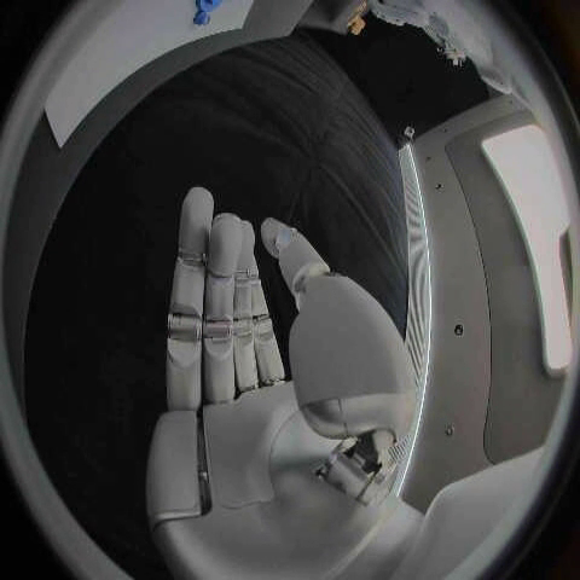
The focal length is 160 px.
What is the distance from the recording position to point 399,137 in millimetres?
1939

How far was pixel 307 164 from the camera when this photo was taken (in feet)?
2.79

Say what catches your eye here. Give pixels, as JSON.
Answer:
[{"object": "board", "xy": [134, 62]}]

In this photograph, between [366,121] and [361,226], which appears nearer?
[361,226]

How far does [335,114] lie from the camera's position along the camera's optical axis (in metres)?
1.10

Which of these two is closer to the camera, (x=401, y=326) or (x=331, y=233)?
(x=331, y=233)

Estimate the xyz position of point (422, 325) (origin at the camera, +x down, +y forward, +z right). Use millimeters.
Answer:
(271, 1205, 1295)

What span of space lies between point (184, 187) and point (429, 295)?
1962 mm

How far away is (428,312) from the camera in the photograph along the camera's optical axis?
1.19 m

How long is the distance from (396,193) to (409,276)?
85.1cm

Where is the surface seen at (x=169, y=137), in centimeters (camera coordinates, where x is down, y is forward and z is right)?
(-50.9, 46.3, -47.9)

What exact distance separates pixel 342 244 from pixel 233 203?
0.65 m

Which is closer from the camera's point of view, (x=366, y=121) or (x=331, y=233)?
(x=331, y=233)

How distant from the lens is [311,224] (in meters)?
0.82

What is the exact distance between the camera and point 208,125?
1.808ft

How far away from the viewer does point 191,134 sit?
0.51 metres

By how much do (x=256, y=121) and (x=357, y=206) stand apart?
81.4 centimetres

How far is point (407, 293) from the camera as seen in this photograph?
144.0 cm
